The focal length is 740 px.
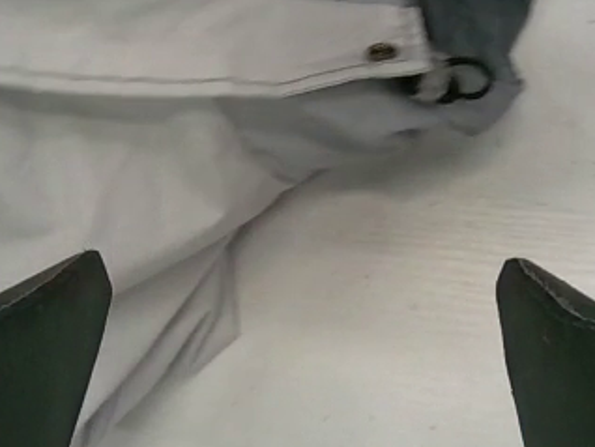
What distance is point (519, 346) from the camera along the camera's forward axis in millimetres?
135

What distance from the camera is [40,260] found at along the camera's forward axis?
10.72 inches

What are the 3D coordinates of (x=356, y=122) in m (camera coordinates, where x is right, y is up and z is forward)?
(0.021, 0.036, 0.262)

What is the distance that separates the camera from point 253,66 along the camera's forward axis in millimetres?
251

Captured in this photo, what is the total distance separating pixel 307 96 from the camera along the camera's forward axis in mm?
254

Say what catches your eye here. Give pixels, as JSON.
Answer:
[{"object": "pull ring", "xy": [459, 81]}]

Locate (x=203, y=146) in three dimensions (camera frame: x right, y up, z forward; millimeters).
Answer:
(-35, 28, 271)

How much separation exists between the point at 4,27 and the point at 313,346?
0.176 meters

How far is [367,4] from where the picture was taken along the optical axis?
259 millimetres

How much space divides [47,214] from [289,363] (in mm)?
121

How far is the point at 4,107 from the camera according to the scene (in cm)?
26.7

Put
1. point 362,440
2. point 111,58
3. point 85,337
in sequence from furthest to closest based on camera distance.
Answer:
point 362,440
point 111,58
point 85,337

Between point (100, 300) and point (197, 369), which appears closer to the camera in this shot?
point (100, 300)

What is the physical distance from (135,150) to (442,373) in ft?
0.504

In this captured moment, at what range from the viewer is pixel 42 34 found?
0.255 meters

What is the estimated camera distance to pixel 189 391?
333mm

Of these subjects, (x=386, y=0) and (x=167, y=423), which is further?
(x=167, y=423)

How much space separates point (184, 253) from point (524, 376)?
17.7 centimetres
